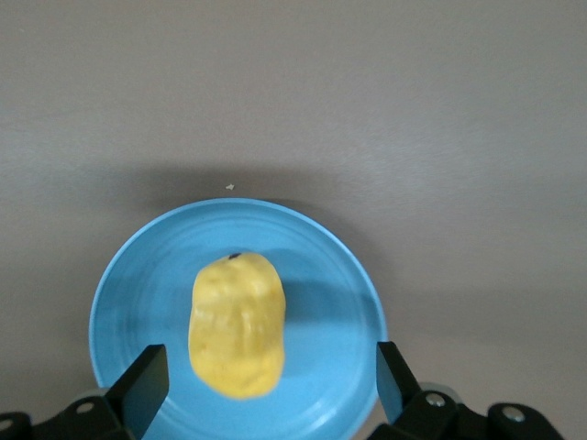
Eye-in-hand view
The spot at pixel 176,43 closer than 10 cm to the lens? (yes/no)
no
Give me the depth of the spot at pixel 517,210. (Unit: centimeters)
Around 24.0 cm.
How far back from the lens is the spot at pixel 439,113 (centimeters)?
It's about 23.4 cm away.
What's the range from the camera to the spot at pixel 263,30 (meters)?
Estimated at 0.231 m.
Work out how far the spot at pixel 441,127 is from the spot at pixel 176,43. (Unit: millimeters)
The distance is about 185 mm.
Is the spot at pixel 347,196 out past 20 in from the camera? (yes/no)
no
